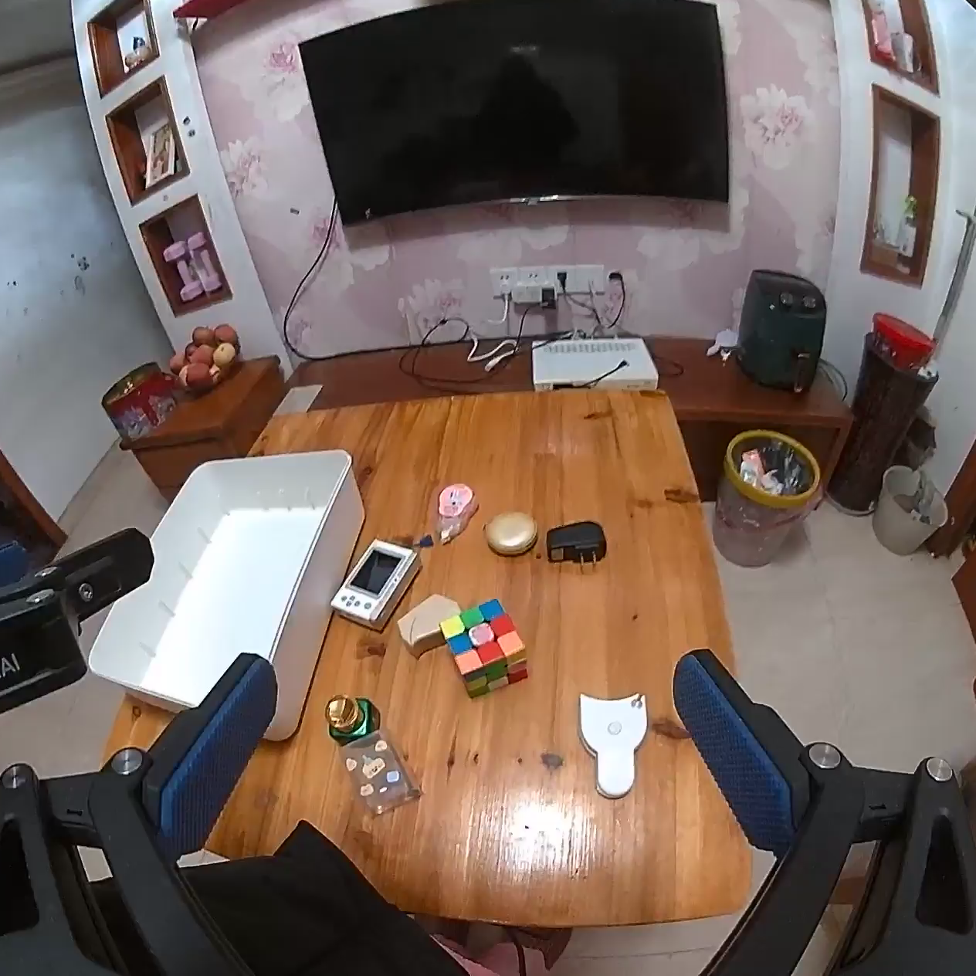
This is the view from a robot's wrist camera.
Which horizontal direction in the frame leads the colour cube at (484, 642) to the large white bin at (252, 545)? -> left
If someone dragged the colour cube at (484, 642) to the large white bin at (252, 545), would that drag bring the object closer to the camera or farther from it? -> farther
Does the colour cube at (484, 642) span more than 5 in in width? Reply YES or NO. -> NO
